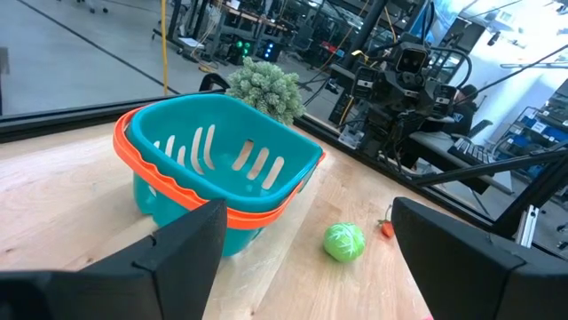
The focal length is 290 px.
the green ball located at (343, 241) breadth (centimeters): 4.8
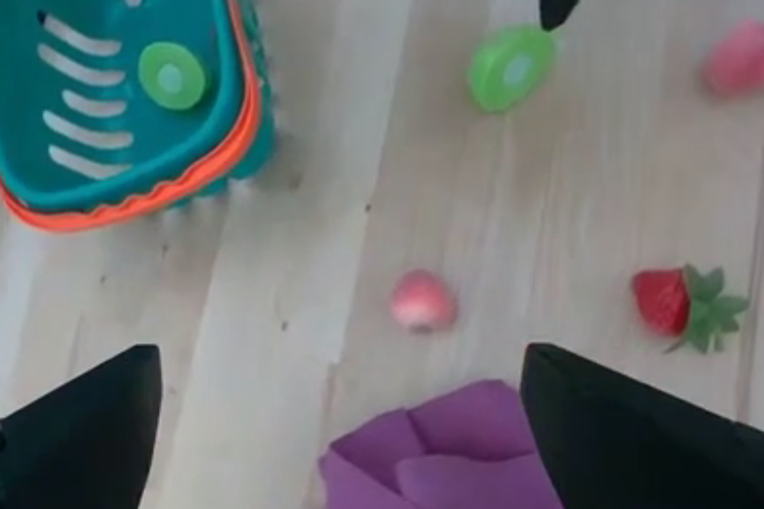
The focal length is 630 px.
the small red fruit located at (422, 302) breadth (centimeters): 3.4
